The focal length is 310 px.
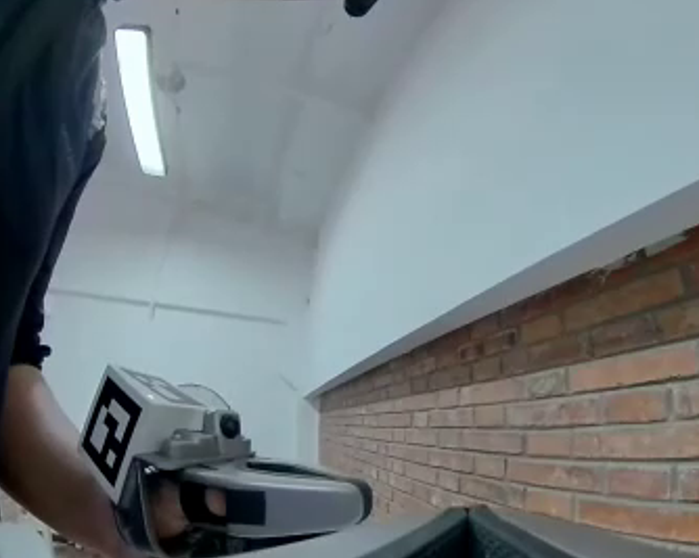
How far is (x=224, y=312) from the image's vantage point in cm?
304.6

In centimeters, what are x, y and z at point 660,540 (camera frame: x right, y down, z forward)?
(39.3, 34.5, 18.5)

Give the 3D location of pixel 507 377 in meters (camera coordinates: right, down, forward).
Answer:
(0.336, 0.209, 0.599)

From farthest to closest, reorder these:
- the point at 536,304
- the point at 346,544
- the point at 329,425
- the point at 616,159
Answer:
the point at 329,425, the point at 536,304, the point at 616,159, the point at 346,544

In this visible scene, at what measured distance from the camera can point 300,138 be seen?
2.504 metres

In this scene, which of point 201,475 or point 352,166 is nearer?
point 201,475

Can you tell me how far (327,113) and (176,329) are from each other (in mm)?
2147

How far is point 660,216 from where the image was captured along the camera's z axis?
0.264 meters

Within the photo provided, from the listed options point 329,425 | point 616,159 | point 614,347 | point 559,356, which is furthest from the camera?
point 329,425

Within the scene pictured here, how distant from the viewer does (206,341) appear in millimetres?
2908

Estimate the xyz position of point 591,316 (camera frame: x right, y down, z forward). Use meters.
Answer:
(0.403, 0.048, 0.427)

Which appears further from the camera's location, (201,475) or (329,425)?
(329,425)

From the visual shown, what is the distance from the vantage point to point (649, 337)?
1.022 feet

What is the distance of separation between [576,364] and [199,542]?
562 millimetres

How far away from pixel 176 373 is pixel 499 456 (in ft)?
9.476

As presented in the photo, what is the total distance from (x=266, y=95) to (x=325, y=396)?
2.278m

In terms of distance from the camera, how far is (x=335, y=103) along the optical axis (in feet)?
7.133

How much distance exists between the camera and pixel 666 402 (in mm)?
257

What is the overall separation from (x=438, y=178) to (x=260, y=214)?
111.36 inches

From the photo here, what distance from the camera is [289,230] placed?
3529 millimetres

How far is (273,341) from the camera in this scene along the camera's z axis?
3.065 m

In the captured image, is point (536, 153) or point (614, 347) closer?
point (614, 347)

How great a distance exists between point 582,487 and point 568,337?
0.908 feet
